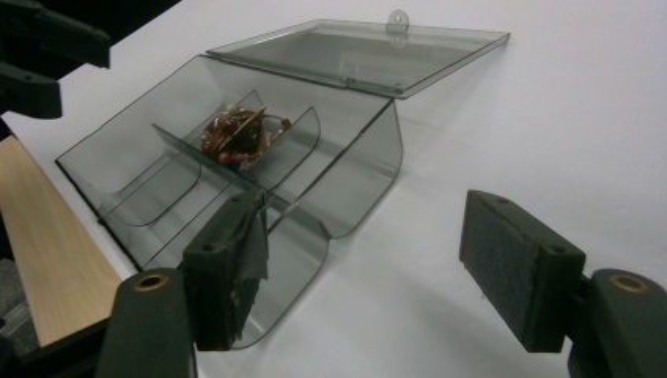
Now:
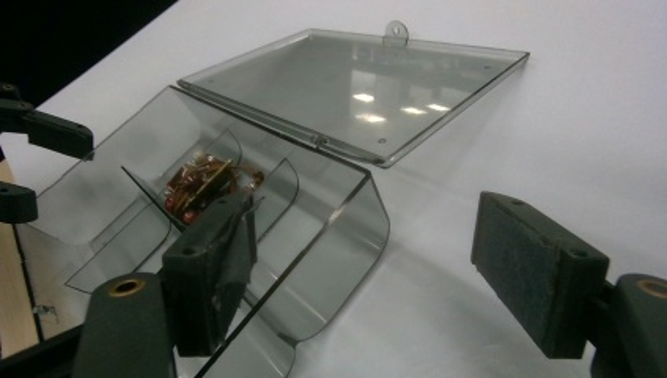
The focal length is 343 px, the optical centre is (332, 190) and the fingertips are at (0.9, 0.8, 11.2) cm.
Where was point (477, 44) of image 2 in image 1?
[467, 28]
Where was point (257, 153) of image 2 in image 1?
[281, 110]
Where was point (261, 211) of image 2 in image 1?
[286, 158]
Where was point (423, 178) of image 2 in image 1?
[425, 125]
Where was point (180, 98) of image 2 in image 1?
[207, 66]
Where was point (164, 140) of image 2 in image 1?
[191, 104]
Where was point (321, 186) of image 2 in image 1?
[341, 131]
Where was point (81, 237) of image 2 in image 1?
[109, 185]
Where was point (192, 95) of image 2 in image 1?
[223, 60]
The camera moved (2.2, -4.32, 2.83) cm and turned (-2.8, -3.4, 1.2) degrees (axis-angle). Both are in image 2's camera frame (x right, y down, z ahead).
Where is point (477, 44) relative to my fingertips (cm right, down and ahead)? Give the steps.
Same point in image 1: (467, 28)
Lens distortion: small
Corrected for the turn = (467, 28) rotated by (2.8, 3.4, -1.2) degrees = (491, -1)
Parallax in y = -1 - 44 = -45 px
Pixels from centre = -1 - 190 = -191 px
Depth = (focal length * move down - pixels from centre * move ahead) / parallax = (343 * (-4.32) - (-191) * 2.83) / (-45) = (-1481.76 - (-540.53)) / (-45) = -941.23 / (-45) = 20.9 cm
Right of the camera ≈ 9.0 cm
Down from the camera ≈ -8.9 cm
From the fingertips = (right, down, depth) - fingertips = (9.0, -8.9, 20.9) - (0.9, 0.8, 11.2) = (8.1, -9.7, 9.7) cm
Would closing now pinch that exact spot? no
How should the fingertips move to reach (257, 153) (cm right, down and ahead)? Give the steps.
Same point in image 1: (281, 110)
Lens distortion: small
Corrected for the turn = (281, 110) rotated by (2.8, 3.4, -1.2) degrees = (299, 94)
Parallax in y = 94 - 153 = -59 px
Pixels from centre = 94 - 190 = -96 px
Depth = (focal length * move down - pixels from centre * move ahead) / parallax = (343 * (-4.32) - (-96) * 2.83) / (-59) = (-1481.76 - (-271.68)) / (-59) = -1210.08 / (-59) = 20.5 cm
Right of the camera = (x - centre x) * depth / focal length = (257 - 332) * 20.5 / 343 = -4.5 cm
Down from the camera = (y - centre y) * depth / focal length = (153 - 190) * 20.5 / 343 = -2.2 cm
From the fingertips = (right, down, depth) - fingertips = (-4.5, -2.2, 20.5) - (0.9, 0.8, 11.2) = (-5.4, -3.0, 9.3) cm
Would closing now pinch that exact spot? no
